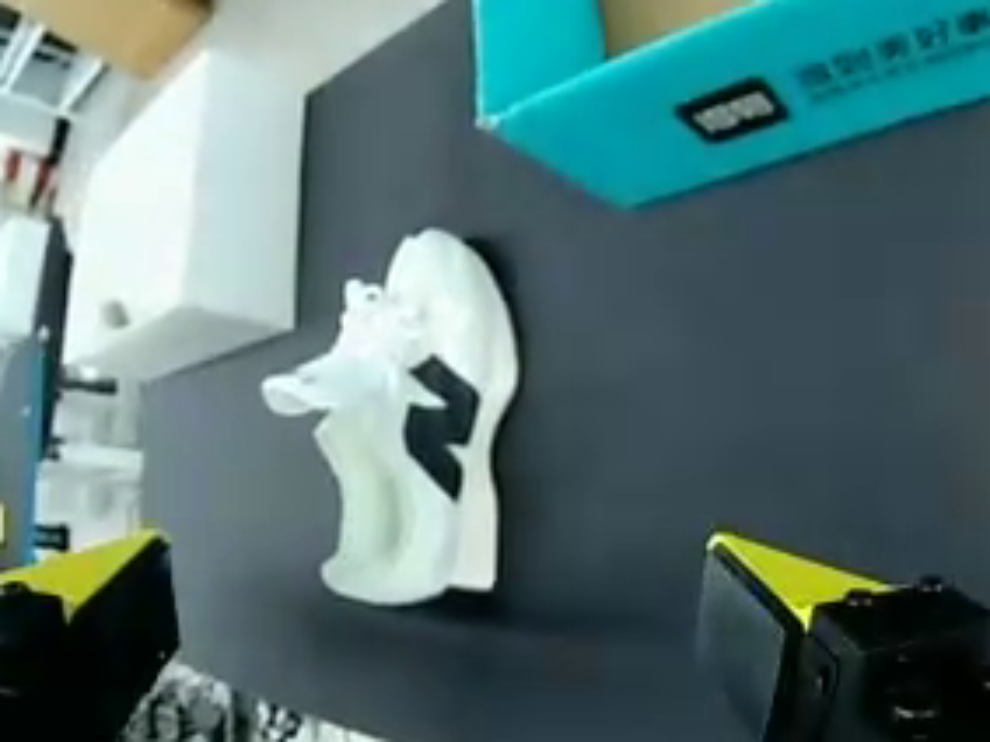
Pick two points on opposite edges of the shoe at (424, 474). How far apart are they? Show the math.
Physical size: about 24.5 cm
Edges: (363, 286), (462, 588)
Apparent size = sqrt((462 - 363)^2 + (588 - 286)^2) = 318 px
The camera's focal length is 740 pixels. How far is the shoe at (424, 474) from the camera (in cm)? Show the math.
Distance from the camera = focal length * physical size / apparent size = 740 * 24.5 / 318 = 57.0 cm
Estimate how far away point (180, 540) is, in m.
0.881
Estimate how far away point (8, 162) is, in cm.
454.7
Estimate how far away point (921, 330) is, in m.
0.354
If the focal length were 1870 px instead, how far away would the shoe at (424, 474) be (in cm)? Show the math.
Distance from the camera = focal length * physical size / apparent size = 1870 * 24.5 / 318 = 144.1 cm
